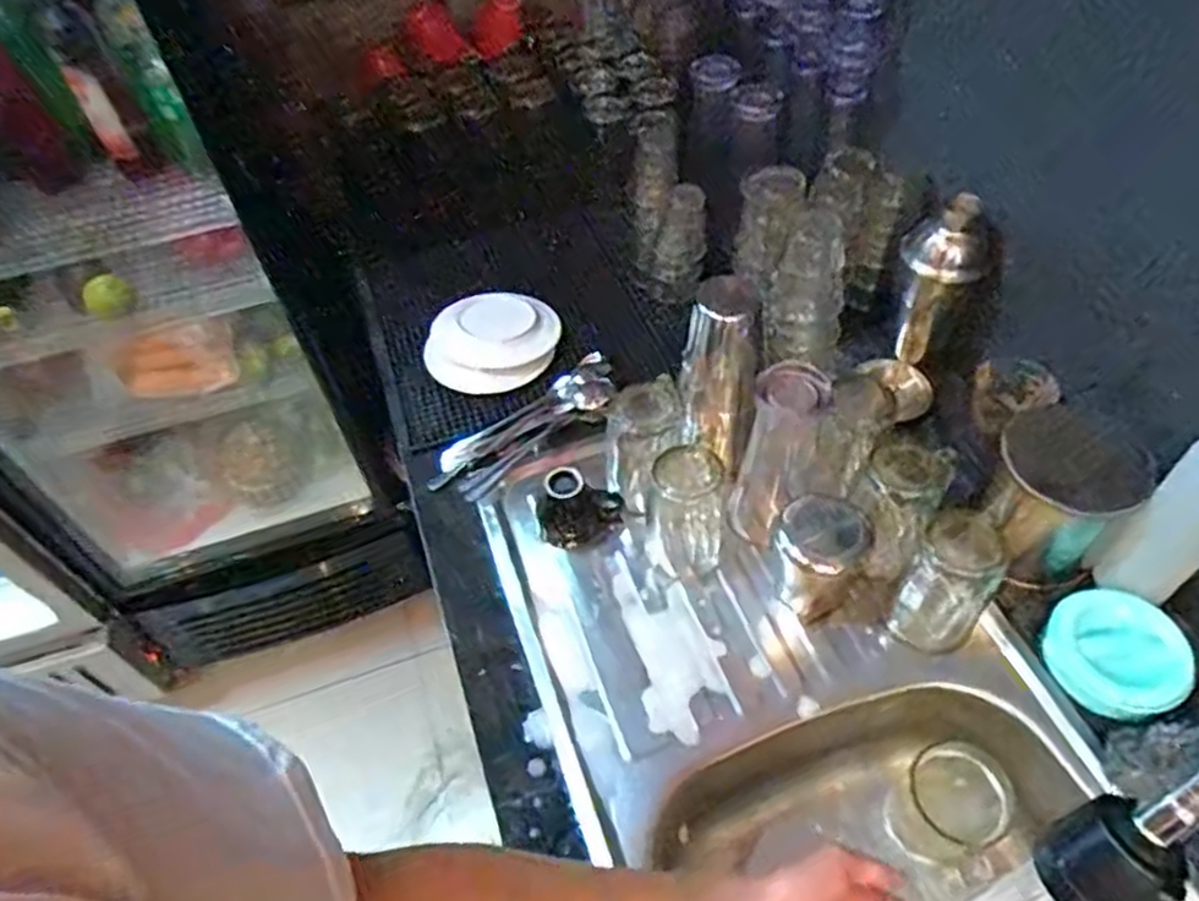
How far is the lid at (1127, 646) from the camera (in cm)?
65.3
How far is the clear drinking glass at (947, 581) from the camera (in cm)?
65.7
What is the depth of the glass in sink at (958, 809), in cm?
66.0
